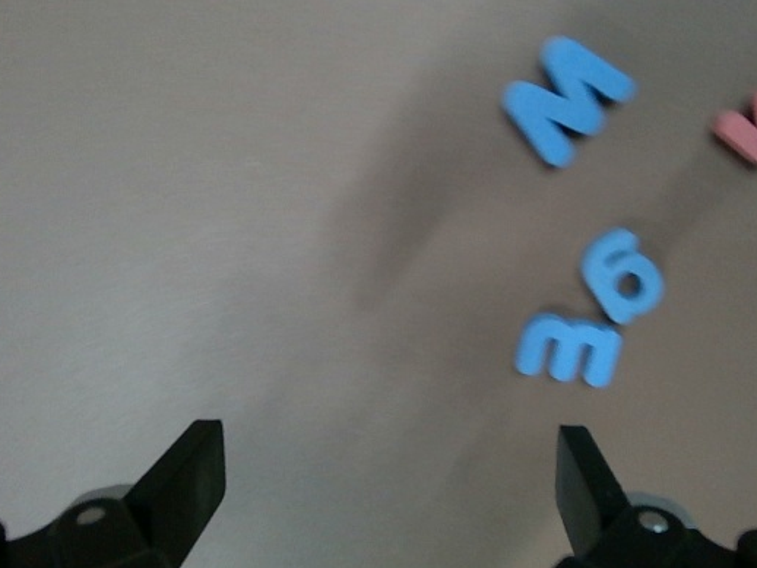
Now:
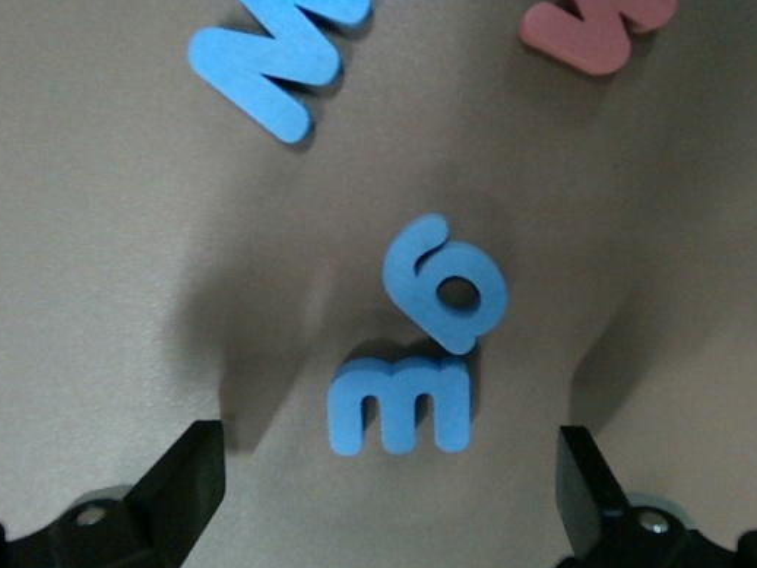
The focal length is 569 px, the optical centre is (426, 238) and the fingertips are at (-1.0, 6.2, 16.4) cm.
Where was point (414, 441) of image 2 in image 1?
[572, 374]
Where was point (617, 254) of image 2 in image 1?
[738, 283]
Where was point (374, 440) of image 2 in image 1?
[546, 368]
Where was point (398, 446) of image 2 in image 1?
[561, 375]
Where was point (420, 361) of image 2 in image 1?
[590, 323]
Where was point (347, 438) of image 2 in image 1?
[528, 363]
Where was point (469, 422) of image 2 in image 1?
[614, 370]
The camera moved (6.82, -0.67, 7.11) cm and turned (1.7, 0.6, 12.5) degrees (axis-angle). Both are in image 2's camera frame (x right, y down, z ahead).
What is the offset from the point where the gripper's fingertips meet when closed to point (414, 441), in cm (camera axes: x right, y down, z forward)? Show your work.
In image 1: (572, 374)
Lens distortion: small
Corrected for the turn = (572, 374) rotated by (-1.7, -0.6, -12.5) degrees = (595, 357)
Disparity in x = 595 − 414 = 181 px
Pixels from centre = 595 − 426 = 169 px
Depth = (focal length × move right − pixels from centre × move ahead) / disparity = (569 × 6.82 − 169 × 7.11) / 181 = (3880.58 − 1201.59) / 181 = 2678.99 / 181 = 14.8 cm
Right of the camera = (x − centre x) × depth / focal length = (414 − 426) × 14.8 / 569 = -0.3 cm
Down from the camera = (y − centre y) × depth / focal length = (441 − 238) × 14.8 / 569 = 5.3 cm
Offset = (right, down, depth) − fingertips = (-0.3, 5.3, 14.8) − (-1.0, 6.2, 16.4) = (0.7, -0.9, -1.6) cm
Between the fingers? maybe
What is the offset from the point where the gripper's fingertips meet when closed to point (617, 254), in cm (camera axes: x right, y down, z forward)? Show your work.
In image 1: (738, 283)
Lens distortion: small
Corrected for the turn = (738, 283) rotated by (-1.7, -0.6, -12.5) degrees = (735, 232)
Disparity in x = 735 − 617 = 118 px
Pixels from centre = 735 − 426 = 309 px
Depth = (focal length × move right − pixels from centre × move ahead) / disparity = (569 × 6.82 − 309 × 7.11) / 118 = (3880.58 − 2196.99) / 118 = 1683.59 / 118 = 14.3 cm
Right of the camera = (x − centre x) × depth / focal length = (617 − 426) × 14.3 / 569 = 4.8 cm
Down from the camera = (y − centre y) × depth / focal length = (254 − 238) × 14.3 / 569 = 0.4 cm
Offset = (right, down, depth) − fingertips = (4.8, 0.4, 14.3) − (-1.0, 6.2, 16.4) = (5.8, -5.8, -2.1) cm
Between the fingers? no
